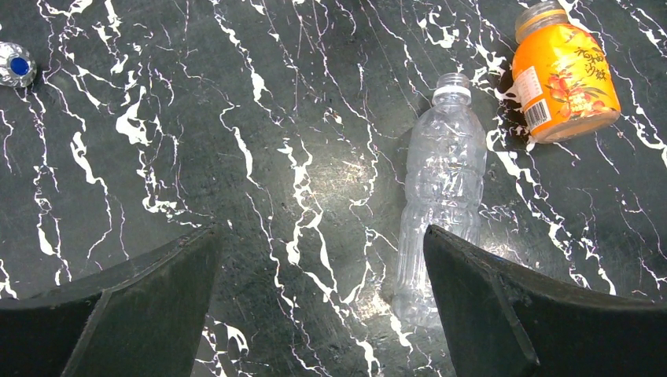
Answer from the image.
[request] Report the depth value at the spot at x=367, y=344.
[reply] 29.9 centimeters
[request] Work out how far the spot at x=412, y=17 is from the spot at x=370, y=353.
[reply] 32.2 centimeters
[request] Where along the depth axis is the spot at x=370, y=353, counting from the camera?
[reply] 29.8 centimeters
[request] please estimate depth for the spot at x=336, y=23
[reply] 33.5 centimeters
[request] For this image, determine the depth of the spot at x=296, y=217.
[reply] 31.2 centimeters
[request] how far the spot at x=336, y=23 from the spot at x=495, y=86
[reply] 16.7 centimeters
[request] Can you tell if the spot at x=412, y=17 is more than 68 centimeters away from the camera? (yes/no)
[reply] no
